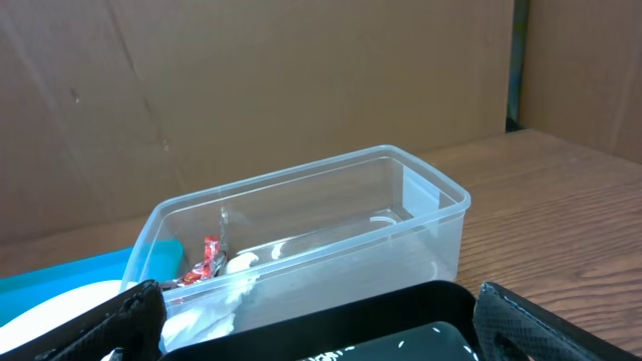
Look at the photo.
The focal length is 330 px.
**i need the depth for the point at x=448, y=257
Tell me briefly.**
Approximately 31.5 centimeters.

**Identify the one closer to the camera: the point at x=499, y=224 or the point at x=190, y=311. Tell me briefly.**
Going with the point at x=190, y=311.

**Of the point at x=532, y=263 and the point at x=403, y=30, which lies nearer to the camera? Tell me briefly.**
The point at x=532, y=263, by the look of it.

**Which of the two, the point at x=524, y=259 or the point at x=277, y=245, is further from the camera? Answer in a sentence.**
That would be the point at x=277, y=245.

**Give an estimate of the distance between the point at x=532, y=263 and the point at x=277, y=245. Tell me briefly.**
Looks like 30.3 centimeters.

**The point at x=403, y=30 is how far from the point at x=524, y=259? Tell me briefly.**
Estimated: 41.0 centimeters.

